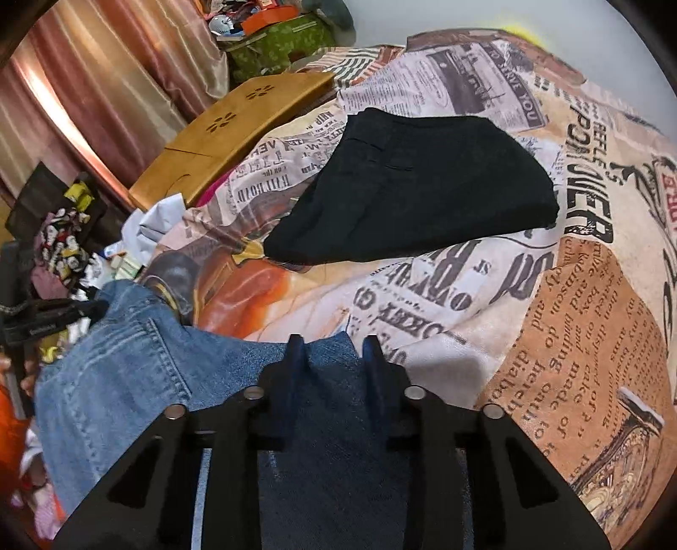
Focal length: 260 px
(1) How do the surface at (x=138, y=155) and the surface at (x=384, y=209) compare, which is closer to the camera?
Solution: The surface at (x=384, y=209).
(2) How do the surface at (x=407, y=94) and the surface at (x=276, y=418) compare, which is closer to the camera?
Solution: The surface at (x=276, y=418).
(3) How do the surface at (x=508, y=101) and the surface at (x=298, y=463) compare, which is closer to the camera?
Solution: The surface at (x=298, y=463).
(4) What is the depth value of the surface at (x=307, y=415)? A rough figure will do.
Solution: 4 inches.
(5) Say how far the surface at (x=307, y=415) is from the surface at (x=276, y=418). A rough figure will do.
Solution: 1 inch.
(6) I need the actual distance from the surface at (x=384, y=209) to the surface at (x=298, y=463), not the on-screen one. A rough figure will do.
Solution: 8 inches.
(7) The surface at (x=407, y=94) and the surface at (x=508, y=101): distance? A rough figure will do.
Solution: 6 inches.
